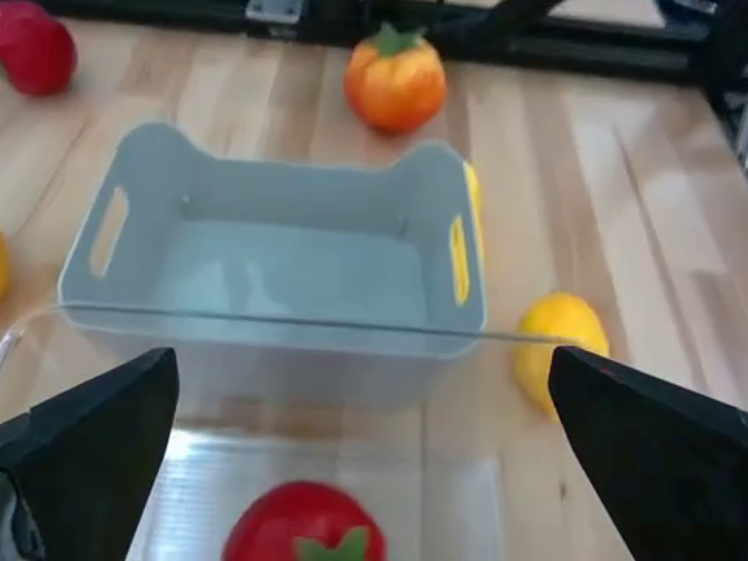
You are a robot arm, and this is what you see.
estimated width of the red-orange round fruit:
8.0 cm
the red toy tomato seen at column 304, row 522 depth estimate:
19.7 cm
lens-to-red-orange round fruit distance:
37.4 cm
